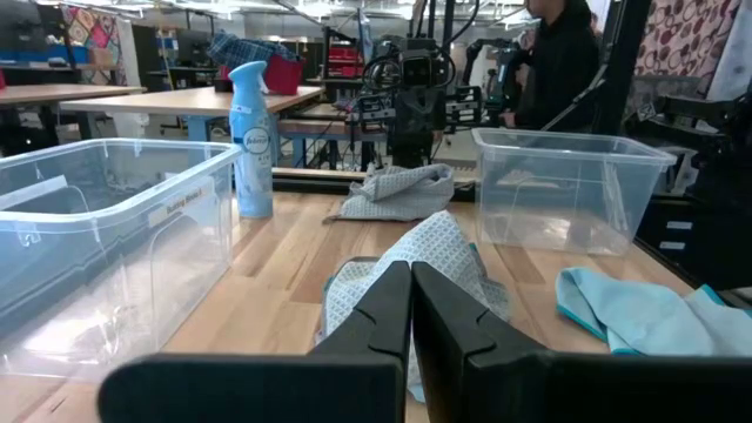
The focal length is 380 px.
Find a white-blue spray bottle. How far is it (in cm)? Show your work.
Location: (249, 116)
Opposite edges: (246, 63), (260, 216)
Size in pixels = √((260 − 246)² + (216 − 63)²) = 154 px
Physical size ≈ 24.1 cm
Distance = focal length × physical size ÷ size in pixels = 380 × 24.1 ÷ 154 = 59.5 cm
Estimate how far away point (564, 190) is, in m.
0.53
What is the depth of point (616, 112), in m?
0.69
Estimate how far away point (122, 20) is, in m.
4.10
